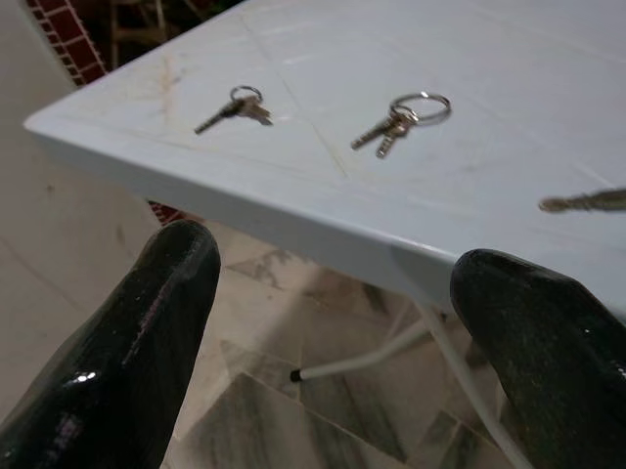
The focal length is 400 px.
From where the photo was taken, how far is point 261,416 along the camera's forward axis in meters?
0.875

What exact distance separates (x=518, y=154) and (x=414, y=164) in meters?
0.060

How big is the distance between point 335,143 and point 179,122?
15.1 cm

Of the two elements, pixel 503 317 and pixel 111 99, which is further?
pixel 111 99

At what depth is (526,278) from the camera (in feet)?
0.253

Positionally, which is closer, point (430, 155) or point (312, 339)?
point (430, 155)

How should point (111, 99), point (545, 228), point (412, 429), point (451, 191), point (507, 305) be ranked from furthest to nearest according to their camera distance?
point (412, 429)
point (111, 99)
point (451, 191)
point (545, 228)
point (507, 305)

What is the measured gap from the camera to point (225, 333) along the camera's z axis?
102.8 centimetres

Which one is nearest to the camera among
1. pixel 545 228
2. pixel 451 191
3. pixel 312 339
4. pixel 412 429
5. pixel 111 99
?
pixel 545 228

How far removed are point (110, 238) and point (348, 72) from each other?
0.788m

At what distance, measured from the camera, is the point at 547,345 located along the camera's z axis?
69 mm

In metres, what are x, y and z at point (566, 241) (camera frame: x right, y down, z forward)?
(0.115, 0.004, 0.182)

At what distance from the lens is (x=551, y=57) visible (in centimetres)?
31.7

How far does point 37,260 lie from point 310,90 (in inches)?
31.17

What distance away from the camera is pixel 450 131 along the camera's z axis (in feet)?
0.860

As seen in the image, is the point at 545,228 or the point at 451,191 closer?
the point at 545,228

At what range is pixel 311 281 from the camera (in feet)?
3.604

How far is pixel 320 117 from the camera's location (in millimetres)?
306

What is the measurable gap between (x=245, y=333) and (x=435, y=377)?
469 mm

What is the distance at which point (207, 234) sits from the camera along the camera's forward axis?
96mm

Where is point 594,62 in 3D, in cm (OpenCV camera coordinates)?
(21.0, -12.9, 30.0)

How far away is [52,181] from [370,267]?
848 mm

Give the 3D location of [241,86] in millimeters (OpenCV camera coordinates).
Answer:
(-70, -139, 377)
